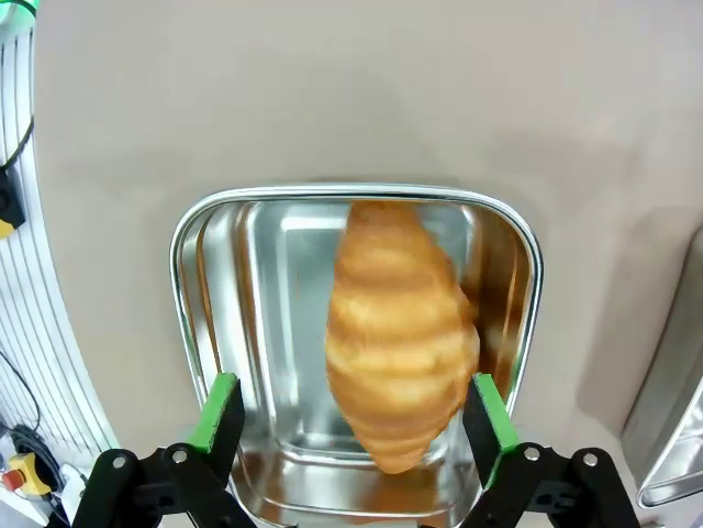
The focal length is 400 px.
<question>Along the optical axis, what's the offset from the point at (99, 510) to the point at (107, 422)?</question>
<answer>390mm.</answer>
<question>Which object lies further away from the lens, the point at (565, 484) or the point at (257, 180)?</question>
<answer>The point at (257, 180).</answer>
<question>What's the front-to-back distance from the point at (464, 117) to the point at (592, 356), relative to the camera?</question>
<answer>37mm.</answer>
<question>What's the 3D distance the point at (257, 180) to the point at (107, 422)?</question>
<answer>485mm.</answer>
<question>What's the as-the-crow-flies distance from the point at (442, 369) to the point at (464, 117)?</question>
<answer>104mm.</answer>
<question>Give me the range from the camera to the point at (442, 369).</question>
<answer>152mm.</answer>
